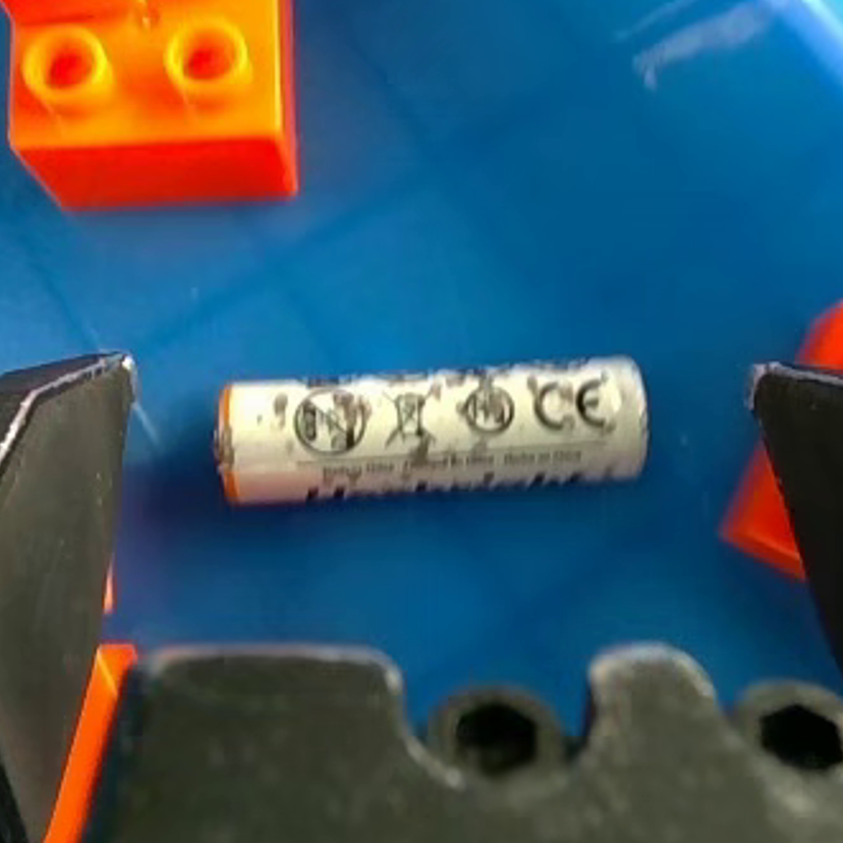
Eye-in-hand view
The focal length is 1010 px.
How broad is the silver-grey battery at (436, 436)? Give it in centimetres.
About 1.2 centimetres.
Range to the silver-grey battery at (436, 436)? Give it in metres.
About 0.105 metres.
